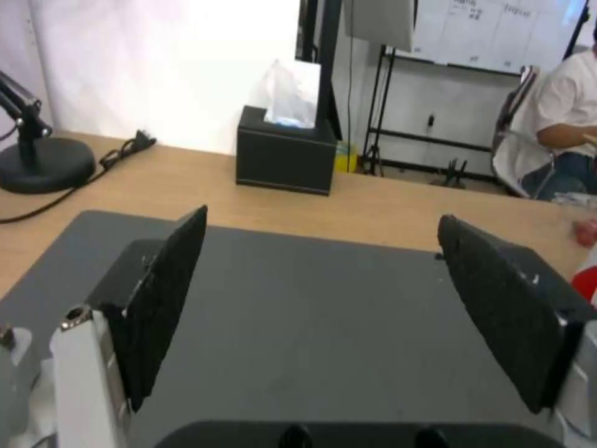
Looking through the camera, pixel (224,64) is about 658 mm away.
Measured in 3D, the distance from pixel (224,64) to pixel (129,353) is 660 mm.
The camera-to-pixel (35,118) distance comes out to 512 mm.
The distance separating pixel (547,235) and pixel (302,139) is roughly 591 mm.
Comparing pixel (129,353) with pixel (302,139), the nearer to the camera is pixel (129,353).
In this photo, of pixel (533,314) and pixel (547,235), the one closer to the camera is pixel (533,314).
